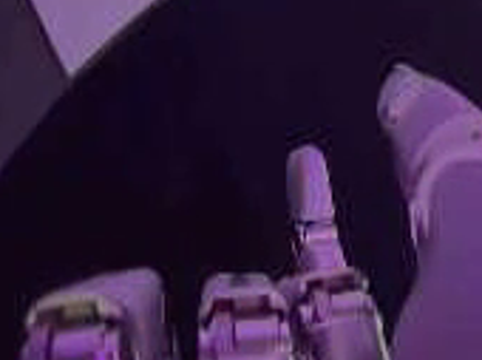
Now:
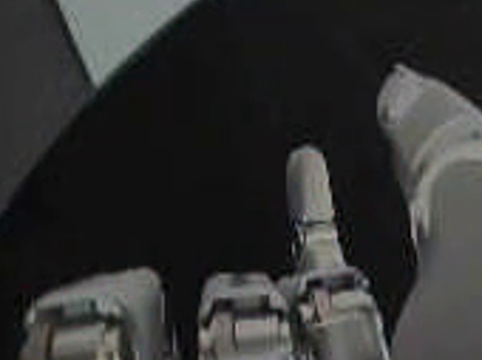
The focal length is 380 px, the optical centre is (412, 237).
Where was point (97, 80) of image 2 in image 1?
[72, 70]
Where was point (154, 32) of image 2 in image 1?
[129, 22]
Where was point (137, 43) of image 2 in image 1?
[111, 34]
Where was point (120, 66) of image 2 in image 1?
[95, 55]
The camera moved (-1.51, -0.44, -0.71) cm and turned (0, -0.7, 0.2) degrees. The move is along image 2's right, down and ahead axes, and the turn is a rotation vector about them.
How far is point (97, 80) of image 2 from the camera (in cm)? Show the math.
In image 1: (72, 70)
Lens distortion: too large to triangulate
Depth by eye ≈ 19.1 cm
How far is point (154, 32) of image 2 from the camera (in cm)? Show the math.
In image 1: (129, 22)
Lens distortion: too large to triangulate
Depth by eye ≈ 21.6 cm
